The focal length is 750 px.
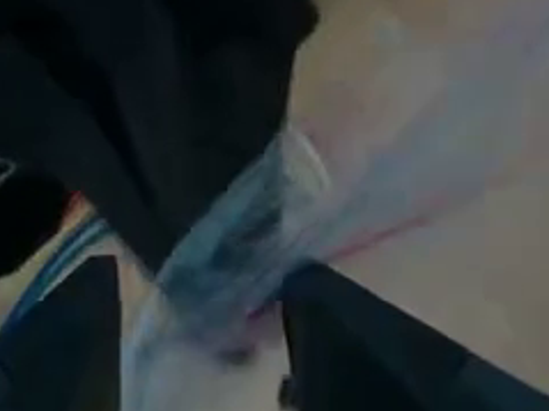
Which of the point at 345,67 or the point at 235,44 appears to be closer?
the point at 235,44

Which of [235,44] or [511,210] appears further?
[511,210]

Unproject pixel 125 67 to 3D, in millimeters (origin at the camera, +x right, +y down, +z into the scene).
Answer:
(-29, -27, 141)

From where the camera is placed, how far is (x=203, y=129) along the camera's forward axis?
14.1cm

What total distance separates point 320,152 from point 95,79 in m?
0.284

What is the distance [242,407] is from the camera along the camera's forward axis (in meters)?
0.356

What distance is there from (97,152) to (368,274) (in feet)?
0.758

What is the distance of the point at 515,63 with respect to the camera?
0.384 meters

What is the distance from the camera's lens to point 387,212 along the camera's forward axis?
37.4cm

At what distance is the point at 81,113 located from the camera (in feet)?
0.489

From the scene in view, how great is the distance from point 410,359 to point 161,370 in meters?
0.338

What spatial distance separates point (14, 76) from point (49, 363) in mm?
97

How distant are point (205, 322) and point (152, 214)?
23 millimetres

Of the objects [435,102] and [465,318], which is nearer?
[465,318]

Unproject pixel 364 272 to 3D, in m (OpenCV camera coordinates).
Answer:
(0.039, 0.030, 0.363)

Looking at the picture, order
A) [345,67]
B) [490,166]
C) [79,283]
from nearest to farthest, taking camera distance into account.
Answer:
[79,283] < [490,166] < [345,67]

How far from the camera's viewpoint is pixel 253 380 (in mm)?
363

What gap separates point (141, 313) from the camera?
434 millimetres

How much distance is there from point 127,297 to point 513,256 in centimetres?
22.3

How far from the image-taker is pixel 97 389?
0.083 meters

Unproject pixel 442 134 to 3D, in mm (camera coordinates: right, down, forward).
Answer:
(78, -35, 383)

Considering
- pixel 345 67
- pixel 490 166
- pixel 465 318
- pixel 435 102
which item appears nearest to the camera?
pixel 465 318

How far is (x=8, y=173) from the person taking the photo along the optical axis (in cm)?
18.8
